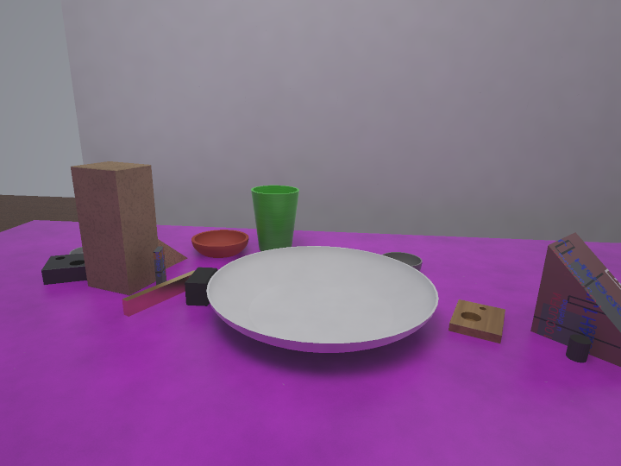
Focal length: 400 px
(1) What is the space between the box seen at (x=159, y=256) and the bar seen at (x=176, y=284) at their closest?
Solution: 1.1 centimetres
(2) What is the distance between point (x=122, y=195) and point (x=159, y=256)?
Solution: 8.1 centimetres
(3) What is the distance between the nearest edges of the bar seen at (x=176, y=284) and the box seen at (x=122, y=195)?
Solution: 3.5 centimetres
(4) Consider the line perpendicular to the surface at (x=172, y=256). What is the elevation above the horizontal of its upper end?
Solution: 0 degrees
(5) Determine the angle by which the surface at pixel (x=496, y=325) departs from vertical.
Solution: 90 degrees
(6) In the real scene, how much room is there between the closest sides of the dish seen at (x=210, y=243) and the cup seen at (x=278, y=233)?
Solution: 1.4 centimetres
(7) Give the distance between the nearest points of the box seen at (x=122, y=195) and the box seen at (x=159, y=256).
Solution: 1.5 centimetres
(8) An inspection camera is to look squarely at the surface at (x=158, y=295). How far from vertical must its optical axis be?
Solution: 90 degrees
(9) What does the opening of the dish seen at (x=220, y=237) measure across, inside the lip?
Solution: 7.8 centimetres
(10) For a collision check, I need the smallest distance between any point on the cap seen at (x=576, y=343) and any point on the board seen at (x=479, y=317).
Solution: 5.6 centimetres
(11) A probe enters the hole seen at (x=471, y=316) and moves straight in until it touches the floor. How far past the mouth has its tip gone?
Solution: 0.8 centimetres
